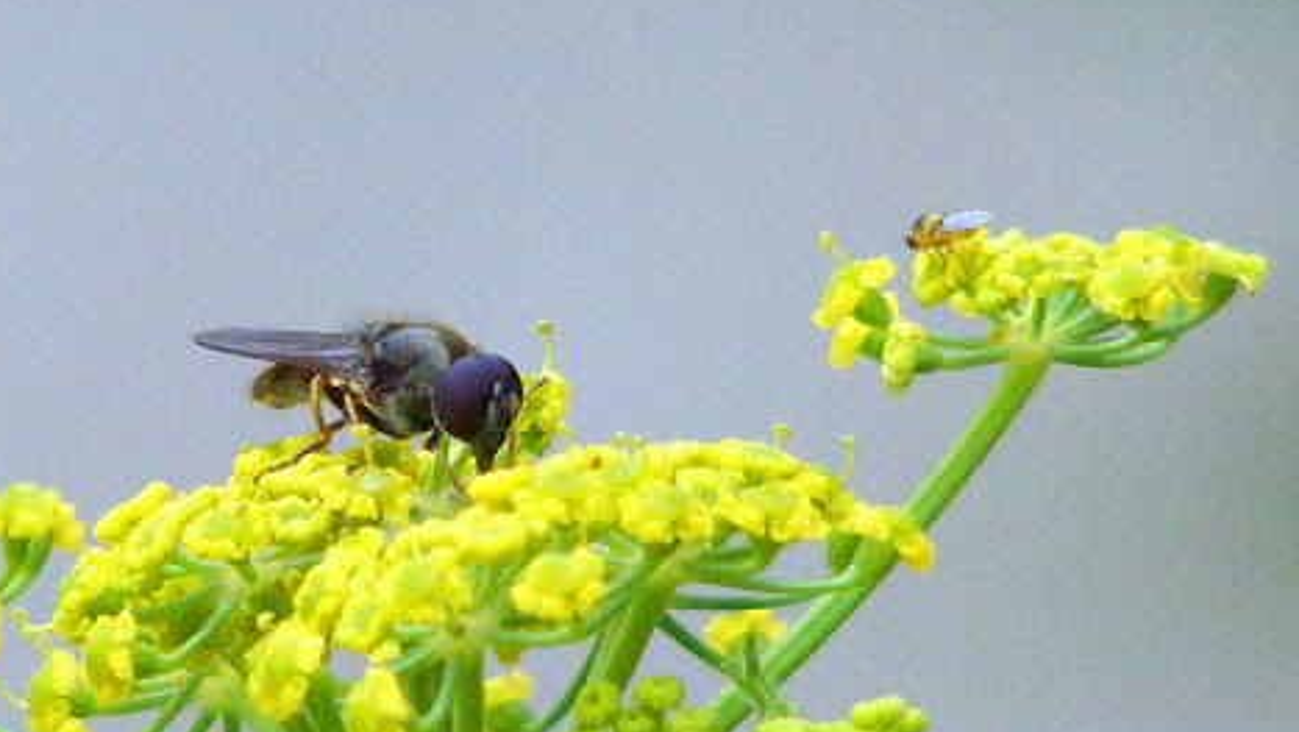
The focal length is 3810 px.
Q: Give me the longest visible dimension of the fly on flower seen at (385, 382). In millimetres, please.
A: approximately 12 mm
Q: Tell me how wide the fly on flower seen at (385, 382) is. In millimetres, please.
A: approximately 4 mm
Q: Depth of the fly on flower seen at (385, 382) from the viewer? In millimetres, please.
A: approximately 133 mm
